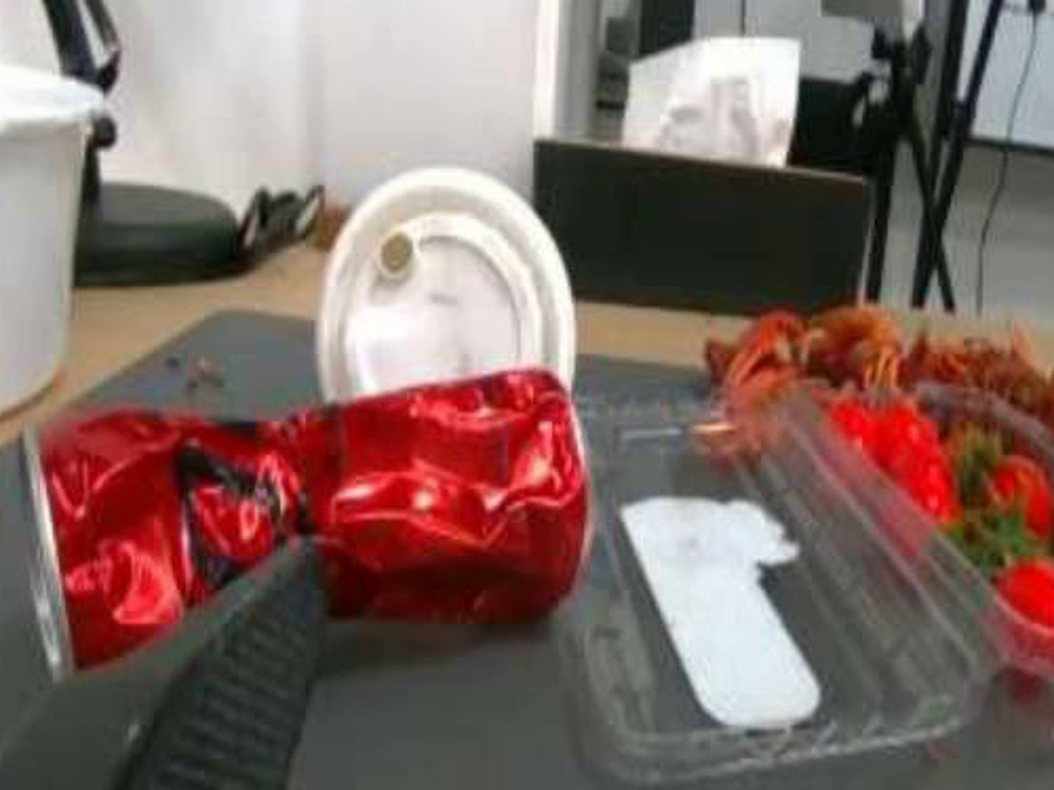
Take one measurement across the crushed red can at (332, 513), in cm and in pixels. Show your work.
True size ~ 12.7 cm
Edge pixels: (33, 549), (584, 484)
Size in the image = sqrt((584 - 33)**2 + (549 - 484)**2) = 555 px
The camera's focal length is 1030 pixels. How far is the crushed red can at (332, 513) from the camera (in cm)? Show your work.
Distance = focal length * true size / size in the image = 1030 * 12.7 / 555 = 23.6 cm
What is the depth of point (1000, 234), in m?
2.749
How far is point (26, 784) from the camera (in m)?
0.078
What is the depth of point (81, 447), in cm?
22.7
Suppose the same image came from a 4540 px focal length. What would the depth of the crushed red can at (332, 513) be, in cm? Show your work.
Distance = focal length * true size / size in the image = 4540 * 12.7 / 555 = 103.9 cm
